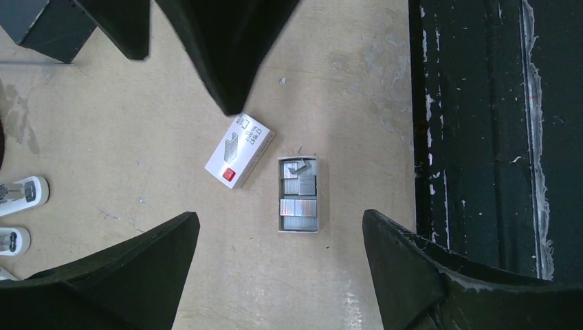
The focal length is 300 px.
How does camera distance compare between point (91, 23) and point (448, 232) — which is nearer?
point (448, 232)

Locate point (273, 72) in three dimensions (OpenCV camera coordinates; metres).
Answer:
(-0.018, -0.078, 0.240)

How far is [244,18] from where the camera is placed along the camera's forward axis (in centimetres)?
12.0

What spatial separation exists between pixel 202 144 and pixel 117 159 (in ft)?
0.298

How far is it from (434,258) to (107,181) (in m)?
0.290

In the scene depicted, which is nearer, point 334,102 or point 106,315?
point 106,315

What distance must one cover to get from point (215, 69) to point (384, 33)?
15.1cm

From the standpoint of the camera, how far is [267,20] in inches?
5.12

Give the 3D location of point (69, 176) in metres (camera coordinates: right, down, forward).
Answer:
(-0.224, 0.008, 0.289)

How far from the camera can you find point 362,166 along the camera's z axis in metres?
0.217

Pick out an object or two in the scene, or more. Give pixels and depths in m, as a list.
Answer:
- white box (239, 152): 0.225 m
- small tray (299, 230): 0.212 m

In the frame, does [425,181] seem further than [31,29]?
No

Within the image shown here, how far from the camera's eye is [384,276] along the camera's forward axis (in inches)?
4.48

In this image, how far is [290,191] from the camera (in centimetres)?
22.0

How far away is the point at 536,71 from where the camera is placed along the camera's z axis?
18.4 centimetres

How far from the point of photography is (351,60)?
0.225m

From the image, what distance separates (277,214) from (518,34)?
20.6 centimetres

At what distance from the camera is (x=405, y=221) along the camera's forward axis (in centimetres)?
20.7
